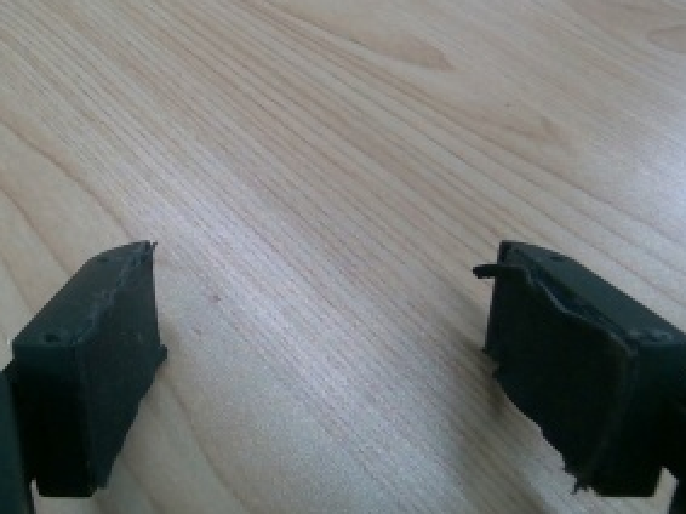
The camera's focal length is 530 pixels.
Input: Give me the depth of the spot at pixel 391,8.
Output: 161 mm, roughly.
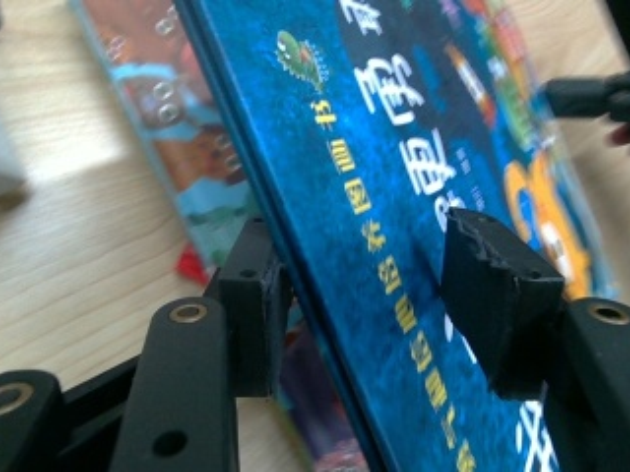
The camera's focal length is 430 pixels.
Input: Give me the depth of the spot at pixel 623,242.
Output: 367 mm, roughly.
